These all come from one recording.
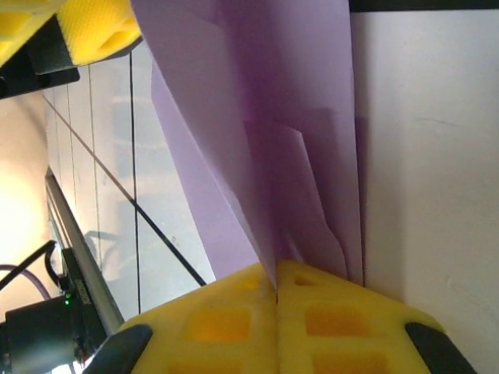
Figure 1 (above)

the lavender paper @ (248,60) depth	9.6 cm
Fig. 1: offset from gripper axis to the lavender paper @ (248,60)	left 0.7 cm; up 4.5 cm
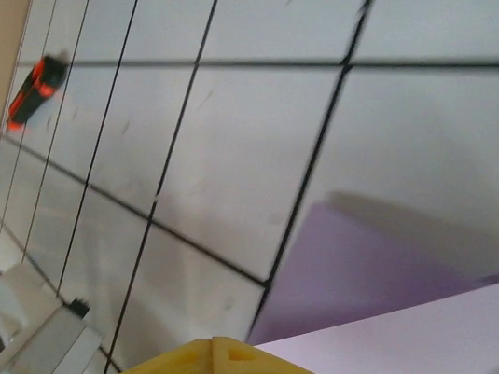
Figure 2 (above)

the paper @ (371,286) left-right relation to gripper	right
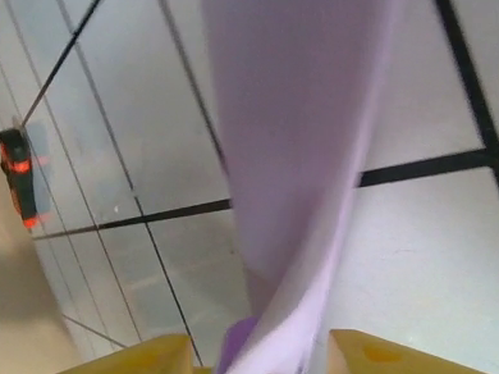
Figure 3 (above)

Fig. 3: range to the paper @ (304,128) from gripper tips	6.6 cm
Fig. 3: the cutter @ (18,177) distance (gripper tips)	42.6 cm
